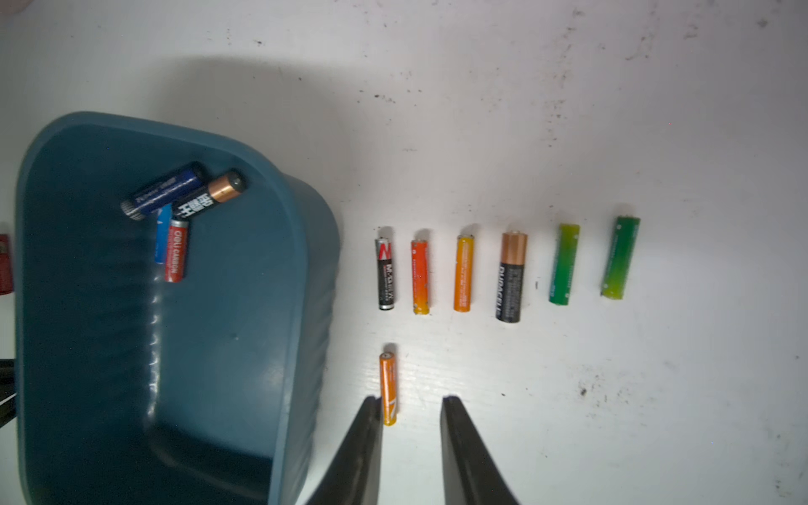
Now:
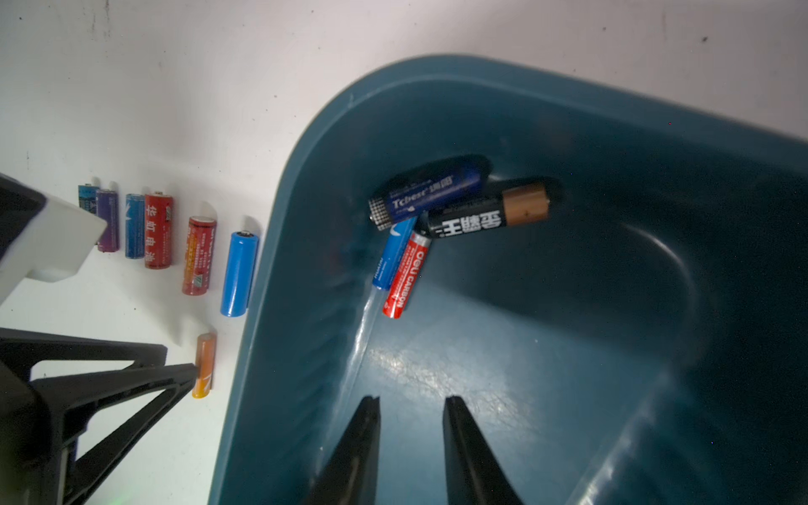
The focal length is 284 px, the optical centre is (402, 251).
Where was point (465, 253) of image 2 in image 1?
[211, 225]
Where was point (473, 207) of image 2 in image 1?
[193, 194]
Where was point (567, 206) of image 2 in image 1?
[256, 183]
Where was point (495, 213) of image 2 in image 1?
[205, 195]
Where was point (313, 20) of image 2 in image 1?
[86, 86]
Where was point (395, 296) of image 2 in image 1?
[168, 265]
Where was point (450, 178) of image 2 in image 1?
[174, 178]
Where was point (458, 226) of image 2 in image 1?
[189, 208]
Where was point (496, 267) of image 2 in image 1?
[230, 231]
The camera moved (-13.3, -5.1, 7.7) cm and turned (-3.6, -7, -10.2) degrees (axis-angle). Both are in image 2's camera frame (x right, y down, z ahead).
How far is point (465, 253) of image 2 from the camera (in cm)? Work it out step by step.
In image 1: (211, 225)
Lens distortion: small
With the camera's turn undone = (211, 225) rotated by (3.6, 7, 10.2) degrees = (264, 181)
Parallax in x = 264 - 465 = -201 px
Pixels from centre = 264 - 402 = -138 px
Depth = (focal length · move right - pixels from centre · move ahead) / parallax = (284 · (-13.3) - (-138) · 7.7) / (-201) = (-3777.2 - (-1062.6)) / (-201) = -2714.6 / (-201) = 13.5 cm
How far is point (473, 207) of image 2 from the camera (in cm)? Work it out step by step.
In image 1: (193, 194)
Lens distortion: small
With the camera's turn undone = (193, 194) rotated by (3.6, 7, 10.2) degrees = (253, 149)
Parallax in x = 253 - 473 = -220 px
Pixels from centre = 253 - 402 = -149 px
Depth = (focal length · move right - pixels from centre · move ahead) / parallax = (284 · (-13.3) - (-149) · 7.7) / (-220) = (-3777.2 - (-1147.3)) / (-220) = -2629.9 / (-220) = 12.0 cm
